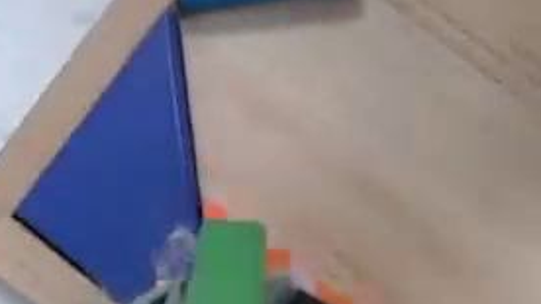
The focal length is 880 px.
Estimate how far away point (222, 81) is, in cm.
18.0
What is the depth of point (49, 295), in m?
0.171
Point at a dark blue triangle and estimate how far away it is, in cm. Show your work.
Location: (116, 189)
Edges: (87, 113), (199, 198)
Span in pixels = √((199 - 87)² + (198 - 113)²) = 141 px
Actual span ≈ 2.8 cm
Distance from the camera = focal length · actual span / span in pixels = 880 · 2.8 / 141 = 17.5 cm
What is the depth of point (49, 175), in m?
0.174
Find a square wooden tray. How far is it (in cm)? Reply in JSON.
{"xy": [536, 144], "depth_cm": 17.1}
